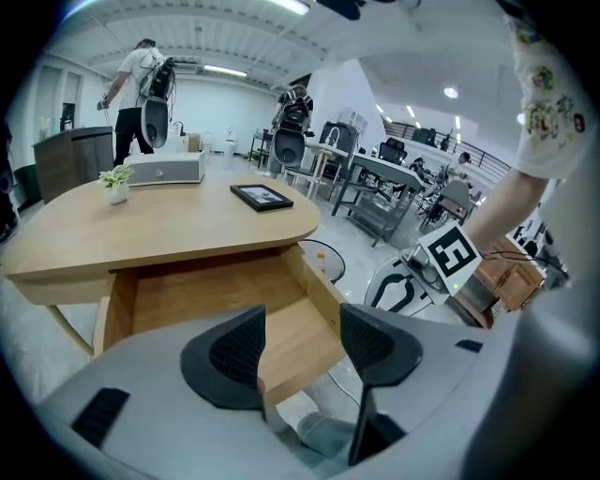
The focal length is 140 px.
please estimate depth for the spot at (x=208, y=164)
Depth: 258.8 cm.

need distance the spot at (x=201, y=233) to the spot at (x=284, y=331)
Just about 22.3 cm.

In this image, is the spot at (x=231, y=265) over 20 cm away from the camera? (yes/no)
yes

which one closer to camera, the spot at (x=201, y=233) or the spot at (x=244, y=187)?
The spot at (x=201, y=233) is in front.

